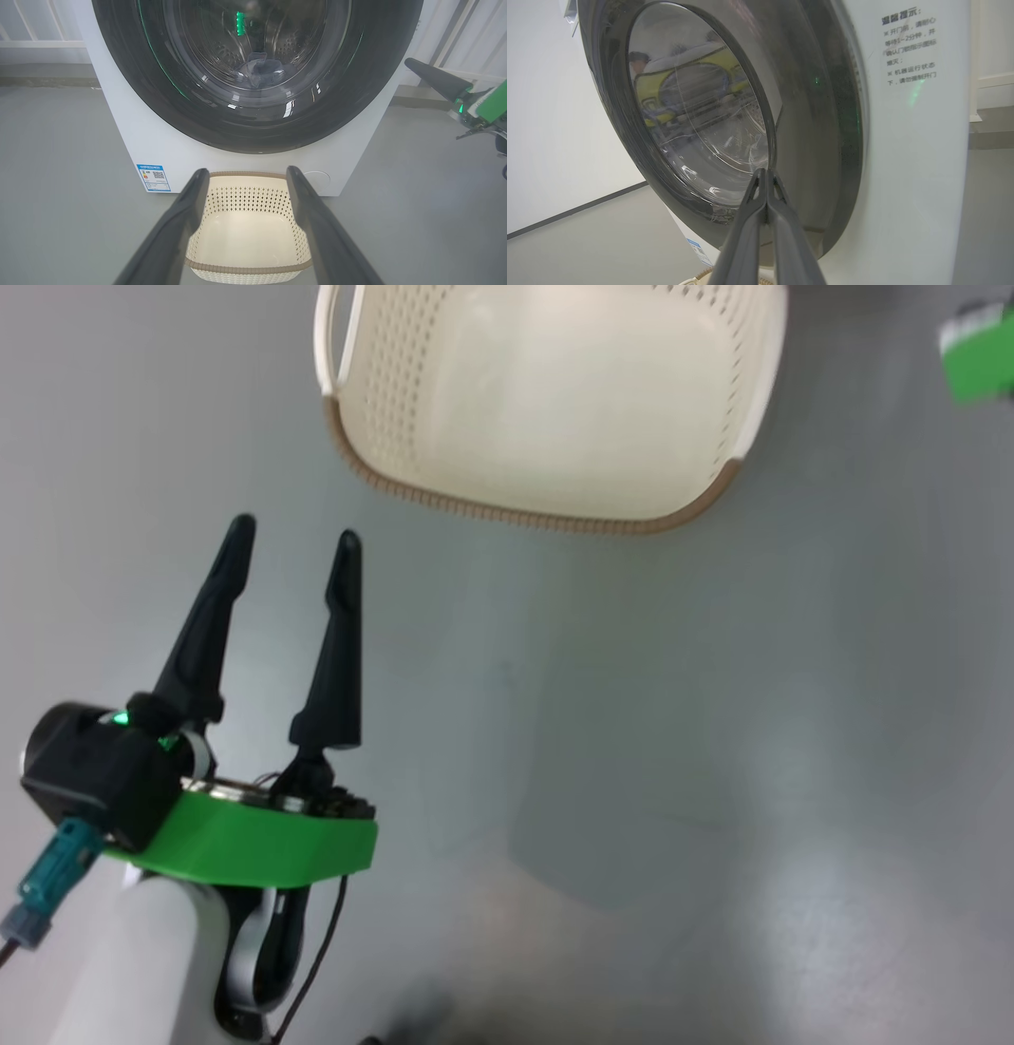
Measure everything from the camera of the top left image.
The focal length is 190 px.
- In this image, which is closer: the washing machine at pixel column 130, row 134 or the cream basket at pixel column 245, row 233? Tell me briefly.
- That's the washing machine.
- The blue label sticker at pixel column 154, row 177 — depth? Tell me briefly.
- I'd say 49.4 cm.
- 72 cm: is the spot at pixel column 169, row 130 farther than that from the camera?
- nope
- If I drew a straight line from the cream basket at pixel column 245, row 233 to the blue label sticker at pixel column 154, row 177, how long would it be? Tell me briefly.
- Somewhere around 27.3 cm.
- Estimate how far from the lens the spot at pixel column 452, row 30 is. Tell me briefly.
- Depth: 102.1 cm.
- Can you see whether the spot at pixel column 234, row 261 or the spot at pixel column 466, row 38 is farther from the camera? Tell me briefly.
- The spot at pixel column 466, row 38, I'd say.
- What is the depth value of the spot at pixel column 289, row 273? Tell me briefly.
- 31.5 cm from the camera.
